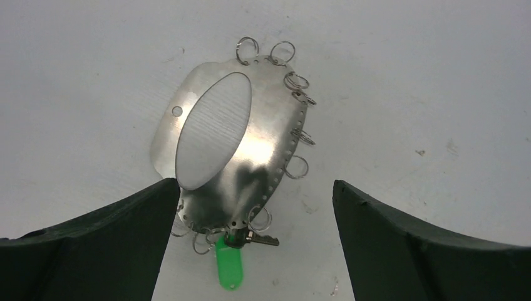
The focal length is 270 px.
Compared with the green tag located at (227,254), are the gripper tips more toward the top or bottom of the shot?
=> The gripper tips are nearer the top of the shot than the green tag located at (227,254).
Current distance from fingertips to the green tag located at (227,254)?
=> Distance is 12.5 cm.
